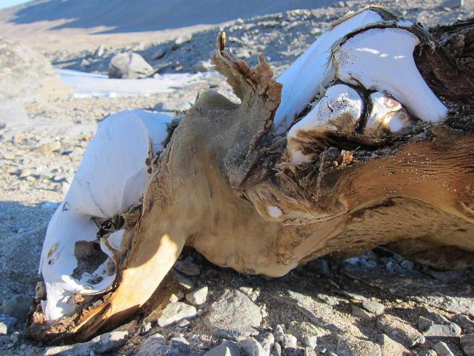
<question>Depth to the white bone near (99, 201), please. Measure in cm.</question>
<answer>About 52.2cm from the camera.</answer>
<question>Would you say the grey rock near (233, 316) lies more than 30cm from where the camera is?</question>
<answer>Yes.</answer>
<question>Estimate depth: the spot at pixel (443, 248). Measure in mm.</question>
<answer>The spot at pixel (443, 248) sits about 523mm away.</answer>
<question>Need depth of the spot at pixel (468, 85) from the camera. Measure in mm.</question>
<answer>The camera is 374mm from the spot at pixel (468, 85).</answer>
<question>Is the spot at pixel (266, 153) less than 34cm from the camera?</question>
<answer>No.</answer>
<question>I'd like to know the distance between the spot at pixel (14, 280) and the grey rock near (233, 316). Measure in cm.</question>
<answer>Best guess: 27.2cm.</answer>
